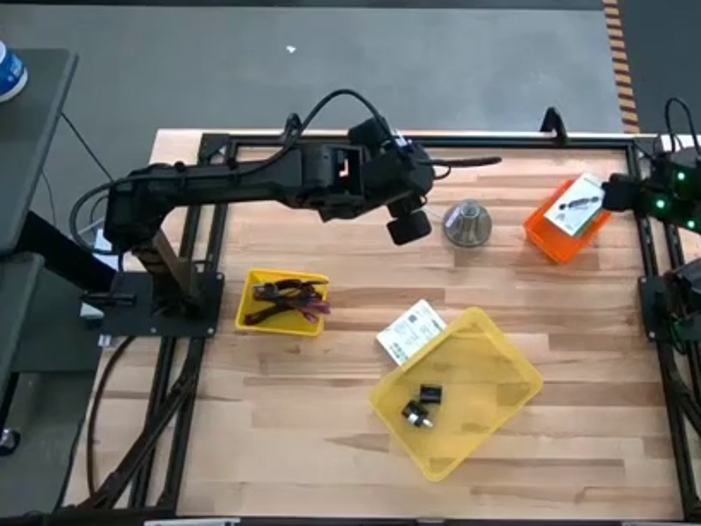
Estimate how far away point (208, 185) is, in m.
0.635
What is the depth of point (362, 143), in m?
0.792
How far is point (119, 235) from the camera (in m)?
0.661
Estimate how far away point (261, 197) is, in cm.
65.9
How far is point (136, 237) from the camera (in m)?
0.668
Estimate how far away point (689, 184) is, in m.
0.805
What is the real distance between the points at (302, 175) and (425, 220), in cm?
22.7
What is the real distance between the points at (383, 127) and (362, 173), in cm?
13.5
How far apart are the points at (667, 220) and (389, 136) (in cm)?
46.6
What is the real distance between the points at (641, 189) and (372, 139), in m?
0.461
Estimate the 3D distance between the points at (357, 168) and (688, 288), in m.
0.598
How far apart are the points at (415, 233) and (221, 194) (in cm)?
27.8
